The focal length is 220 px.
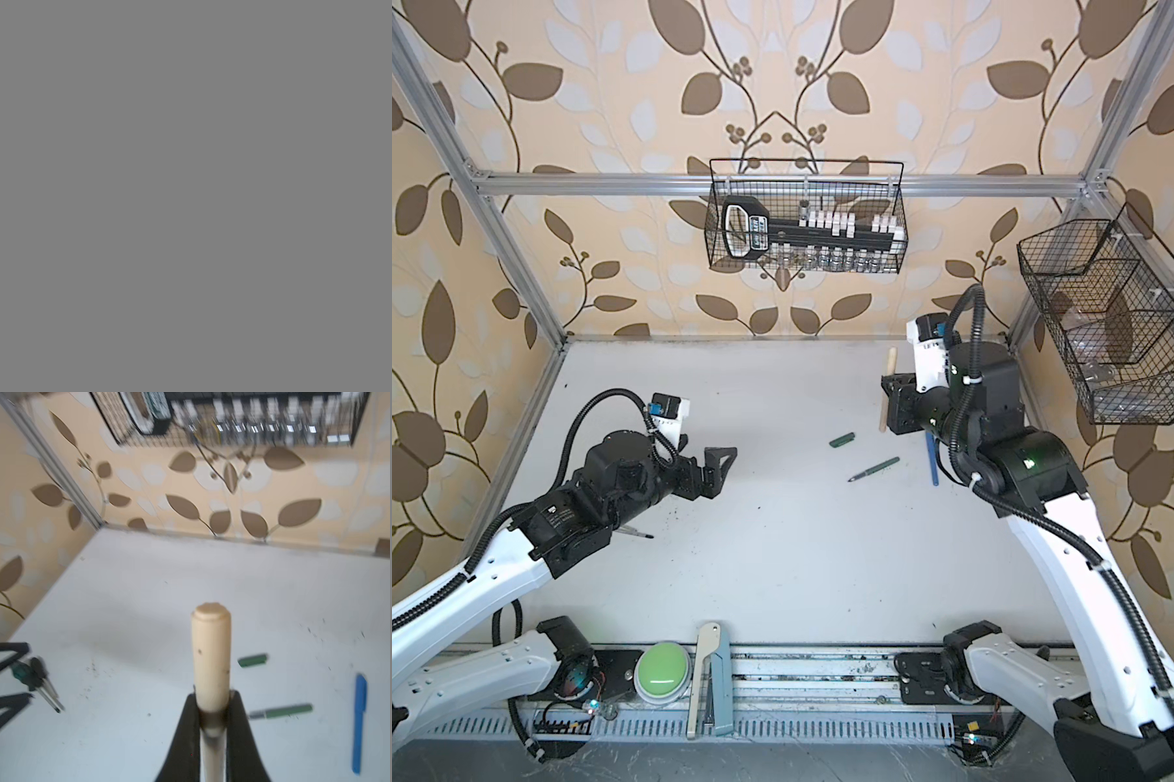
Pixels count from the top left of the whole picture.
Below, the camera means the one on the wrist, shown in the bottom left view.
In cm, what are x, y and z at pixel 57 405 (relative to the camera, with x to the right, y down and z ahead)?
(-35.4, -44.0, 58.1)

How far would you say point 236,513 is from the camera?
606 millimetres

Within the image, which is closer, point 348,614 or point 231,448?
point 348,614

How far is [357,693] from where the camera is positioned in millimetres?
359

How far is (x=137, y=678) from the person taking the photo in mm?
498

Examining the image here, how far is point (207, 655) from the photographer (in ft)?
0.244

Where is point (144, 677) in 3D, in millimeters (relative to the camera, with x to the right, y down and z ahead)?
(-108, 185, 495)

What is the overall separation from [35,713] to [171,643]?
331 millimetres

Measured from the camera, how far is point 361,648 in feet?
1.310

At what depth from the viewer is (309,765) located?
337 millimetres

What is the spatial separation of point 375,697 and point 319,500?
15.09 inches

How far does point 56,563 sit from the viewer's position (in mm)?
832

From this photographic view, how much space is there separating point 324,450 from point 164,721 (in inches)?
22.89

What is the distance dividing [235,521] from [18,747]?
0.704m

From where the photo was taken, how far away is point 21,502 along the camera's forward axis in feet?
2.316

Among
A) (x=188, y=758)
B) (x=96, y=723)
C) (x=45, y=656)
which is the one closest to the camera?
(x=188, y=758)

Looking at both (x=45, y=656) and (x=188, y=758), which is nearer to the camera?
(x=188, y=758)
